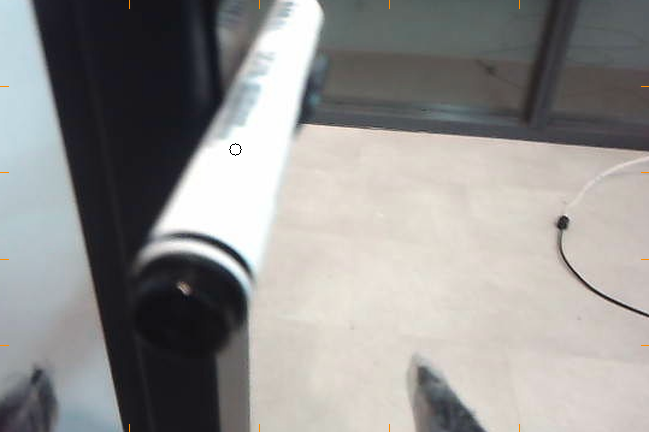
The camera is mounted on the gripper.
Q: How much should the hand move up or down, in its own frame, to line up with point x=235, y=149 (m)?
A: I'd say 0.039 m up.
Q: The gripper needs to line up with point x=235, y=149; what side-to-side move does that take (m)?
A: Probably 0.001 m to the right.
